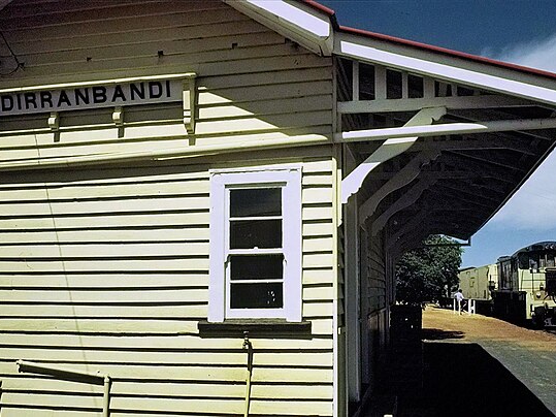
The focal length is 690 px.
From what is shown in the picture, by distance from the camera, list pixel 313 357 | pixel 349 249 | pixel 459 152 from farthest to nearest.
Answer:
pixel 459 152
pixel 349 249
pixel 313 357

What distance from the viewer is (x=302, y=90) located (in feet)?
20.9

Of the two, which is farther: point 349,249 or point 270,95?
point 349,249

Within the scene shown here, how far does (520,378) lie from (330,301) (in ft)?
29.5

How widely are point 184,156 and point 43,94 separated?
1.71 m

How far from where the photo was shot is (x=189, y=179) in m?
6.62

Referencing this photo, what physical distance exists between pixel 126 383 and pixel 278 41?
141 inches

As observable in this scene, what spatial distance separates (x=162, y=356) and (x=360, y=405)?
8.00 feet

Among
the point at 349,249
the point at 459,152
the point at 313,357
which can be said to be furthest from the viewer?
the point at 459,152

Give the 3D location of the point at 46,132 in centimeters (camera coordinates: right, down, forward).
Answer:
(-239, -78, 712)

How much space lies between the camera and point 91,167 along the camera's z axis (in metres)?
6.97

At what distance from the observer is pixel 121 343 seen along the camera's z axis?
263 inches

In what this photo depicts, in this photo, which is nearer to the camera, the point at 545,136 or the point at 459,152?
the point at 545,136

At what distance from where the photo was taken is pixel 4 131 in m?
7.26

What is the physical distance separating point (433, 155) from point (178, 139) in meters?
2.89

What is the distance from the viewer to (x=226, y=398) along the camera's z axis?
20.6 ft

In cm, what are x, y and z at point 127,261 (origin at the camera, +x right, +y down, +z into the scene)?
(-147, 52, 672)

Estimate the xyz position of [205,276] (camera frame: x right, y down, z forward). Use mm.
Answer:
(-677, 633, 6438)

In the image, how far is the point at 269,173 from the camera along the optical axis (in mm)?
6361

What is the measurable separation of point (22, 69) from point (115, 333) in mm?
2927

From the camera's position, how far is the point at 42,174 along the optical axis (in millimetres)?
7126

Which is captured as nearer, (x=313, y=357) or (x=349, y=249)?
(x=313, y=357)

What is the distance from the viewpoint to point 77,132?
7.02m
